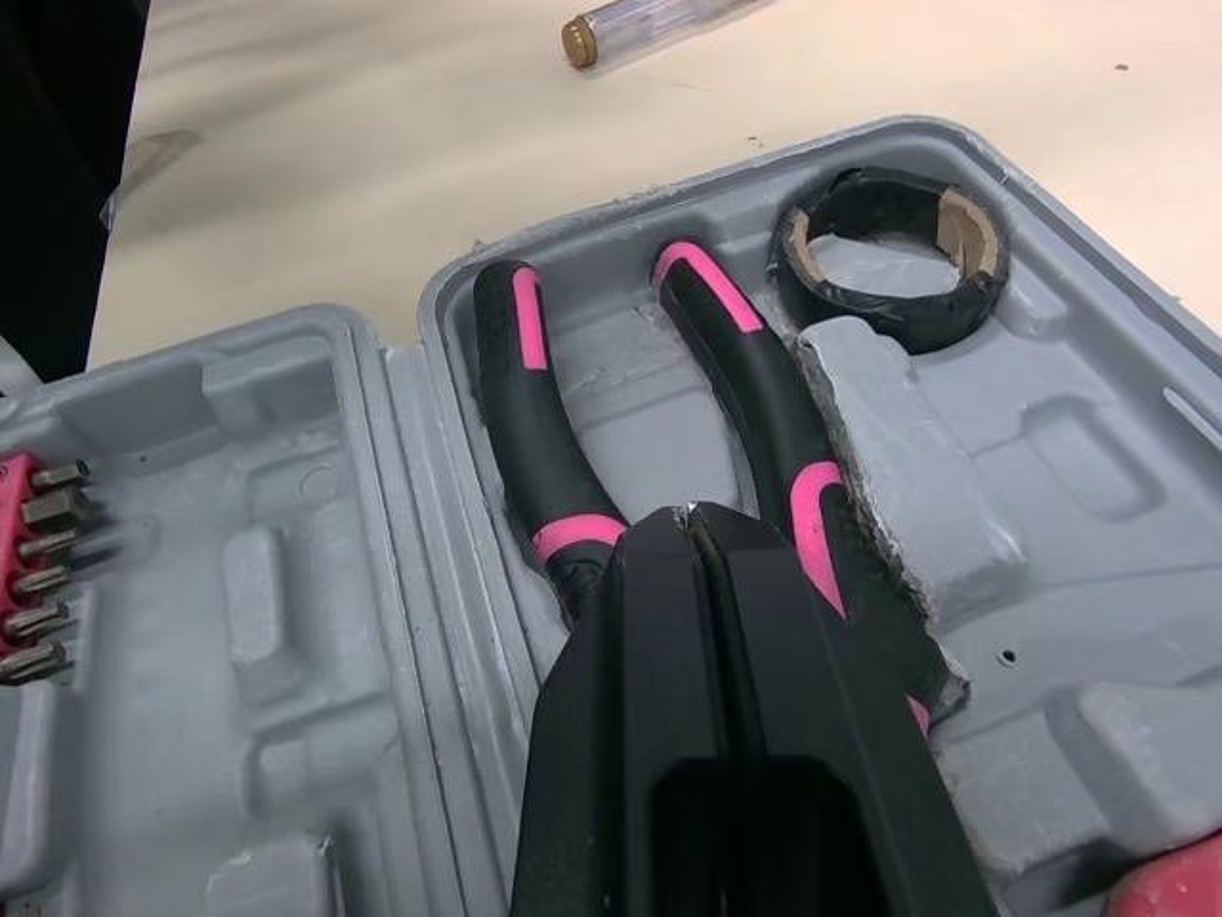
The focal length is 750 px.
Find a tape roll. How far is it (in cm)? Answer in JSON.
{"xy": [871, 201], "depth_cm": 15.4}
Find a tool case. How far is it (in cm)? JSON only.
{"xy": [316, 639], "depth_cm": 11.7}
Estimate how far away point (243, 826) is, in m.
0.103
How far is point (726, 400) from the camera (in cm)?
13.4
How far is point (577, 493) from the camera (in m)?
0.115
